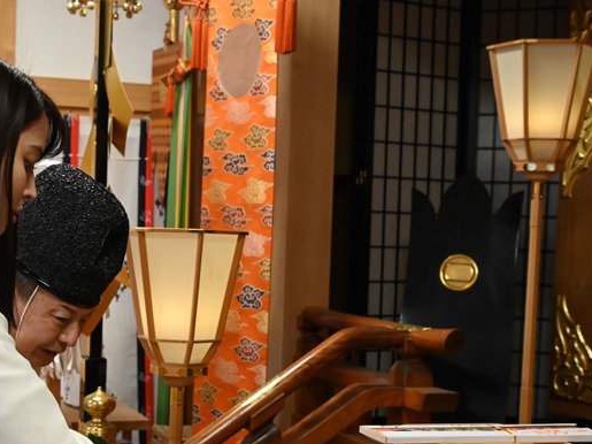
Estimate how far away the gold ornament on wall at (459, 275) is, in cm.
580.1
